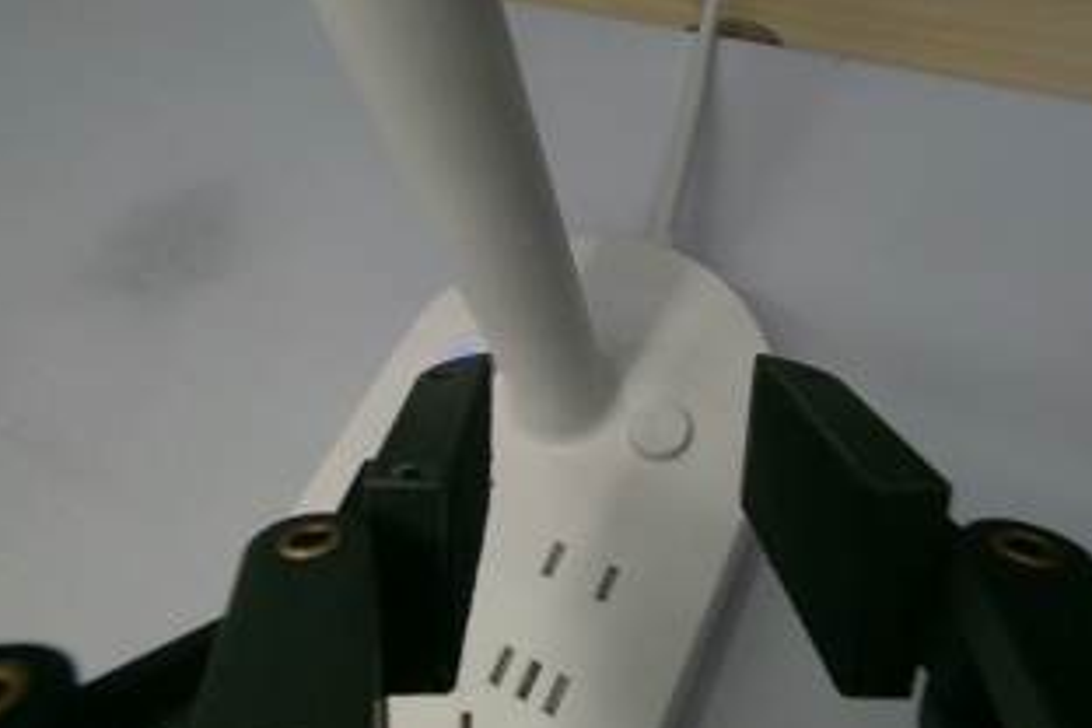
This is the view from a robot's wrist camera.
The small round button seen at (656,428) appears at a camera distance of seventeen centimetres.
